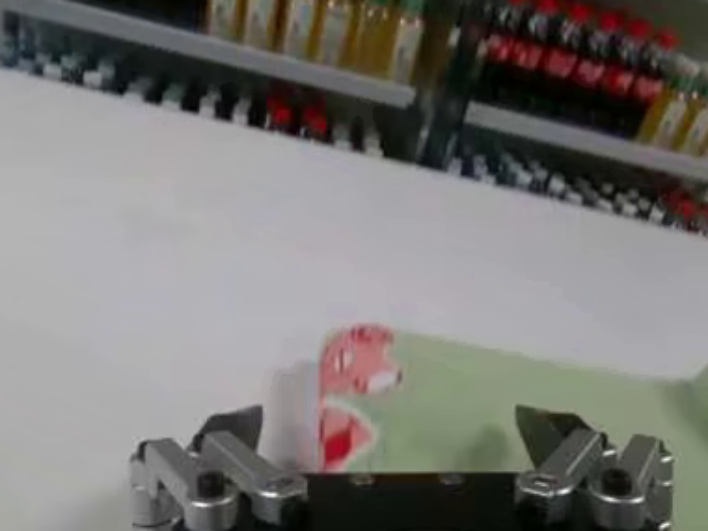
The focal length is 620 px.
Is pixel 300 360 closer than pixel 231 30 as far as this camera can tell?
Yes

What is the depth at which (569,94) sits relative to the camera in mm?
1325

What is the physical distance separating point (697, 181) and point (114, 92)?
1.45 metres

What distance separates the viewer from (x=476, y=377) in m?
0.32

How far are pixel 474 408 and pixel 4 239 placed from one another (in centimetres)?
25.5

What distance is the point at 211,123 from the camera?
550 mm

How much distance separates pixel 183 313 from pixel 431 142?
3.205ft

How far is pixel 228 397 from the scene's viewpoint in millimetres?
266

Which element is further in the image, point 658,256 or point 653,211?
point 653,211

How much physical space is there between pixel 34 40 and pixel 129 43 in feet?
0.69

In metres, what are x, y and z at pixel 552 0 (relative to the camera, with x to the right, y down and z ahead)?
(0.409, -0.544, 1.262)

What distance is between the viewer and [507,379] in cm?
32.5

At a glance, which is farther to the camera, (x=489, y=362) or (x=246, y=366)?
(x=489, y=362)

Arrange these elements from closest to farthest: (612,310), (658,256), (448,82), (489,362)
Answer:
(489,362), (612,310), (658,256), (448,82)

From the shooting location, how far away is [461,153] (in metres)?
1.52

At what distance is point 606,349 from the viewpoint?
393 mm

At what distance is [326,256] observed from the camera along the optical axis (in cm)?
39.8

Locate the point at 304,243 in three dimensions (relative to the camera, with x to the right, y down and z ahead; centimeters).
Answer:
(-3.3, -1.5, 40.7)

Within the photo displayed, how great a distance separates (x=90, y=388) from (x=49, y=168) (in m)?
0.21

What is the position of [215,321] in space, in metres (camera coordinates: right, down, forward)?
(-0.070, 0.028, 0.309)

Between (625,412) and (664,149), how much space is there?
123.5cm

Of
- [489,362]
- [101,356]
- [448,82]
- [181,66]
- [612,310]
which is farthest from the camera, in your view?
[181,66]

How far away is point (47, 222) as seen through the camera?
34.4 centimetres
